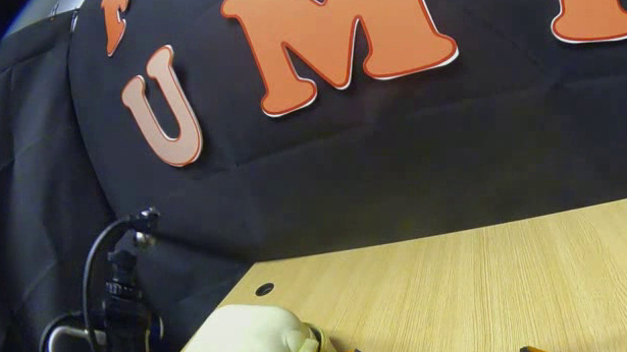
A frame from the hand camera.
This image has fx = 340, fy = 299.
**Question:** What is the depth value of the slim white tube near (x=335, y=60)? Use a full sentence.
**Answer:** I can't answer that: there isn't a slim white tube in the photo.

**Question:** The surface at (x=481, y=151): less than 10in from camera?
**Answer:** Nope.

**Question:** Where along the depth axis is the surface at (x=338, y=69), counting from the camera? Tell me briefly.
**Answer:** Looks like 21.3in.

